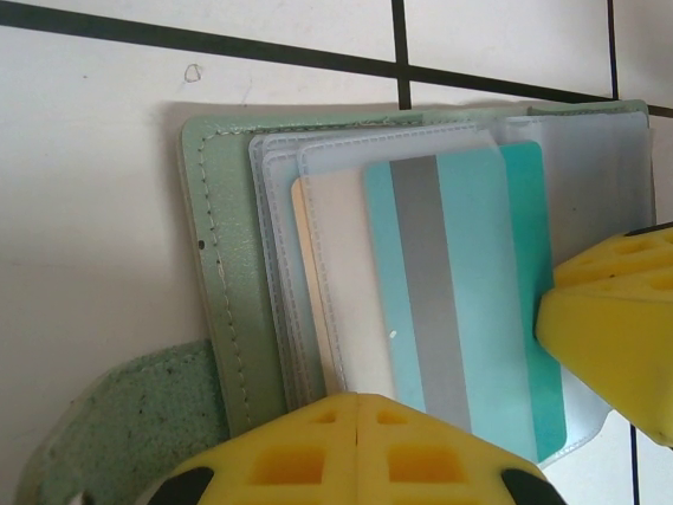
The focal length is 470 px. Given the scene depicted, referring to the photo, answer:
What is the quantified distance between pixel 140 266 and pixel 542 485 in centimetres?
7.1

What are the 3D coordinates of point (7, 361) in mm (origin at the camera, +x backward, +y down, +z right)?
(-73, 17, -51)

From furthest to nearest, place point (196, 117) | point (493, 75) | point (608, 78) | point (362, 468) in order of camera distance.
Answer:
point (608, 78), point (493, 75), point (196, 117), point (362, 468)

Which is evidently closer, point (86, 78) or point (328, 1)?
point (86, 78)

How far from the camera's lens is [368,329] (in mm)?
97

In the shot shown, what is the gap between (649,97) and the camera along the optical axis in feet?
0.579

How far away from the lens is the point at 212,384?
8.7 cm

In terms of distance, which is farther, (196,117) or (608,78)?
(608,78)

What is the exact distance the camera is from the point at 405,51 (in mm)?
114

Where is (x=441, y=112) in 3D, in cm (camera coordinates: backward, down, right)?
(-11.7, -3.5, 2.7)

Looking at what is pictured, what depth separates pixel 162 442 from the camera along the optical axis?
0.080 metres

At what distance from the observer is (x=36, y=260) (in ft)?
0.246

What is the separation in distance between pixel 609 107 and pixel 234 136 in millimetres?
134

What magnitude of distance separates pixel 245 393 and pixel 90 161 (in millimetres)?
49

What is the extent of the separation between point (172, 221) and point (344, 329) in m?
0.039

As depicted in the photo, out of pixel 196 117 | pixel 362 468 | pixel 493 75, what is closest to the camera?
pixel 362 468

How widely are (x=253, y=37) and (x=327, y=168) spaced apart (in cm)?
3.1

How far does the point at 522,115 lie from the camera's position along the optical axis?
0.130 metres

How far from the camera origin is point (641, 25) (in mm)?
173

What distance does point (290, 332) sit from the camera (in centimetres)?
8.9

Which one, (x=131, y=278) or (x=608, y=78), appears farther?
(x=608, y=78)

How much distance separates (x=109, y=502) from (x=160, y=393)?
0.057 feet

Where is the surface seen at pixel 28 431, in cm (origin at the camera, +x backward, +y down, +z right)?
(-7.5, 2.8, -4.8)
